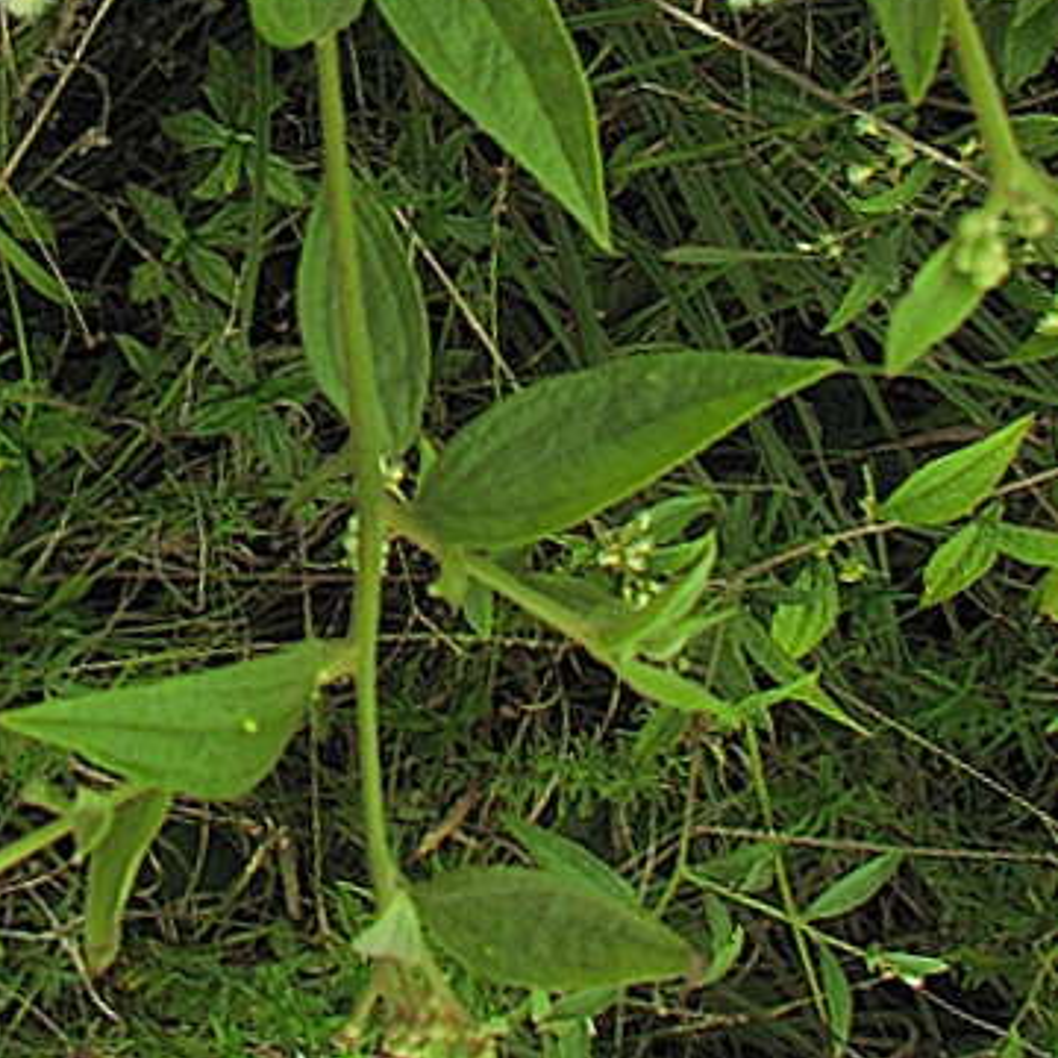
The camera sees the slender green stalk near [362, 465] at a depth of 56.8 cm.
Measured across, the slender green stalk near [362, 465] comes to 0.3 cm.
